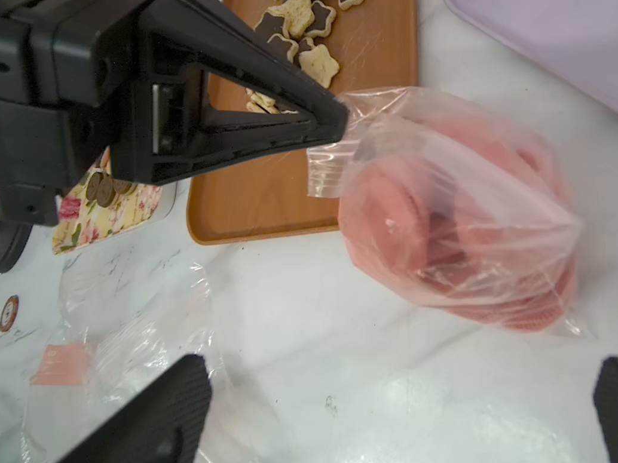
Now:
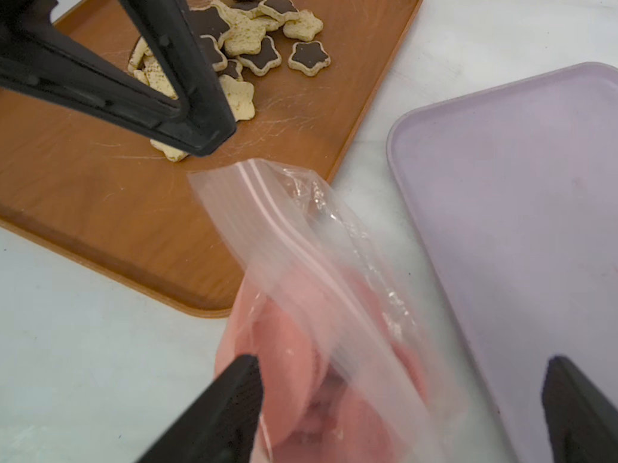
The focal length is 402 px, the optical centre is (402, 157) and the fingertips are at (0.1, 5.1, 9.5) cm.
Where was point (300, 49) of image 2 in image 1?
out of view
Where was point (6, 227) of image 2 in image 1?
[251, 239]
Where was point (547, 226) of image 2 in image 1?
out of view
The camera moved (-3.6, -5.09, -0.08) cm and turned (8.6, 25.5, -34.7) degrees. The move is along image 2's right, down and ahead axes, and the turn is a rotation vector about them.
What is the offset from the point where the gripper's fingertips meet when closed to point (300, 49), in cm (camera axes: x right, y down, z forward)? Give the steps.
In image 1: out of view, so can't triangulate
Depth by eye ≈ 30.5 cm
Right of the camera ≈ -7.7 cm
Down from the camera ≈ -7.6 cm
Offset = (right, down, depth) - fingertips = (-7.7, -7.6, 30.5) - (0.1, 5.1, 9.5) = (-7.8, -12.7, 21.0) cm
Would closing now pinch that exact spot? no
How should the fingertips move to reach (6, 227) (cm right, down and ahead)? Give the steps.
In image 1: (251, 239)
Lens distortion: small
Corrected for the turn = (251, 239) rotated by (-8.6, -25.5, 34.7) degrees = (-68, 132)
Disparity in y = 132 - 227 = -95 px
Pixels from centre = 132 - 157 = -25 px
Depth = (focal length × move down - pixels from centre × move ahead) / disparity = (402 × (-5.09) - (-25) × (-0.08)) / (-95) = (-2046.18 - 2) / (-95) = -2048.18 / (-95) = 21.6 cm
Right of the camera ≈ -21.3 cm
Down from the camera ≈ 3.6 cm
Offset = (right, down, depth) - fingertips = (-21.3, 3.6, 21.6) - (0.1, 5.1, 9.5) = (-21.4, -1.5, 12.1) cm
Would closing now pinch that exact spot? no
